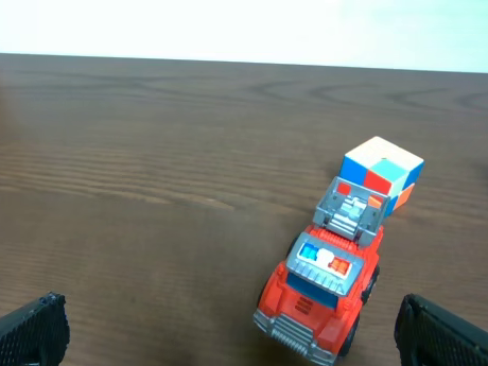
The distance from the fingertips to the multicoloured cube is 24.5 cm.
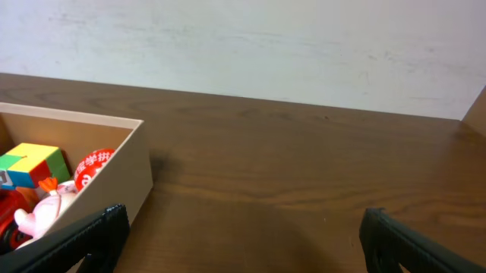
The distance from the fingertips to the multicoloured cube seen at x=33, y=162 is 30.5 cm.
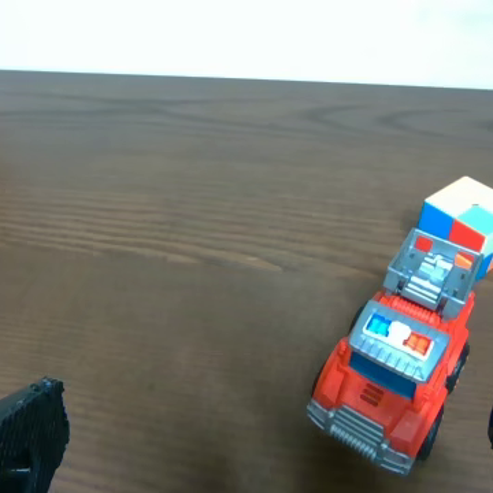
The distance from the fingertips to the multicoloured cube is 24.6 cm.
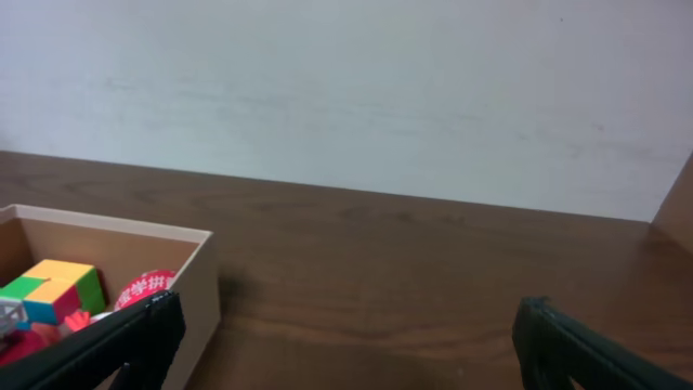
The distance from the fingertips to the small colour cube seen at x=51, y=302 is 30.5 cm.
